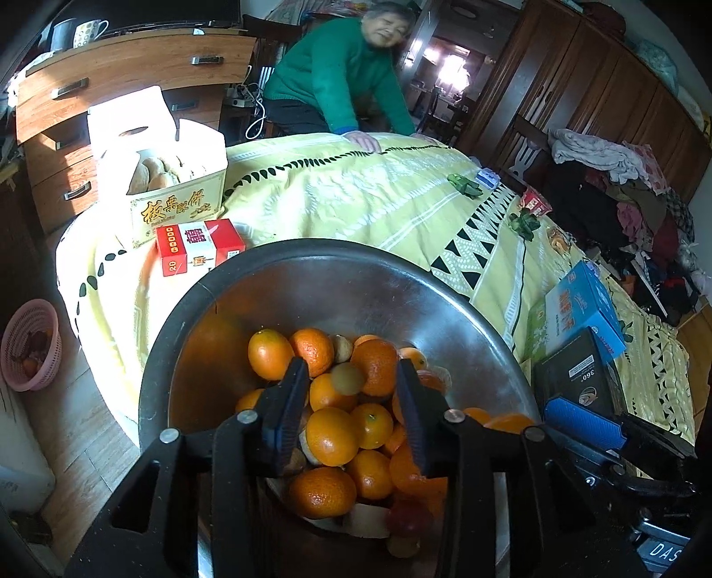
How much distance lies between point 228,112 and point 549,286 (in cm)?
131.7

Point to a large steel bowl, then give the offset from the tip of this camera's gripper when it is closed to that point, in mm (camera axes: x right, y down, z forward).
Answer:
(356, 285), offset (1, -44, 106)

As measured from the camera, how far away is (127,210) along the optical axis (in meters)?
0.185

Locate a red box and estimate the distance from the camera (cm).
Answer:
(198, 251), 21.7 cm

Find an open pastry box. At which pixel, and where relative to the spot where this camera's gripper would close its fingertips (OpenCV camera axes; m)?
(178, 200), offset (-0.187, -0.136, 0.103)

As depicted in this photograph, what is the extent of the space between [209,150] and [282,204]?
12.9 cm

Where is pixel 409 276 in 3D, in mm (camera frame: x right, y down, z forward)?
(50, -18, 250)

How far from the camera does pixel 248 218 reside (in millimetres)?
315

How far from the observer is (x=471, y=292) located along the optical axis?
399 mm

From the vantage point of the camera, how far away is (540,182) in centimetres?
145.8

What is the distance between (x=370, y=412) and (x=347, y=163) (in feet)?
1.708

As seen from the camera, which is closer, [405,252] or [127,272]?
[127,272]

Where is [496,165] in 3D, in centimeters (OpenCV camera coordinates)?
(104.8, -96.6, 166.6)

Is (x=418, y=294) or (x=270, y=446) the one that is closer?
(x=270, y=446)

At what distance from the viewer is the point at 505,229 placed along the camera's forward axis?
68.4 cm

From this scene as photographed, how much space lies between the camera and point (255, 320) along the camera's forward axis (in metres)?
0.184

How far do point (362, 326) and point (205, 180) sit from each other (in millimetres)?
234

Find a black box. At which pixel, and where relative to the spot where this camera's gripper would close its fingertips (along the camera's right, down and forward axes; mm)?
(579, 378), offset (231, 50, 72)

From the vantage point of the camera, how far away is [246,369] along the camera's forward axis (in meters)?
0.176

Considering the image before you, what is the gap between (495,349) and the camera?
0.235 metres

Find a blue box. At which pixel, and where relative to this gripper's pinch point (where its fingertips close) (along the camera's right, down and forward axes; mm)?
(583, 307), offset (303, -20, 139)

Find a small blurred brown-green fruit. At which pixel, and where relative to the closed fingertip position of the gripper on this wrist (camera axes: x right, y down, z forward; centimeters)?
(348, 378), offset (-0.4, 1.3, 2.3)

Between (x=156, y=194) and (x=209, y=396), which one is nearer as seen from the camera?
(x=209, y=396)
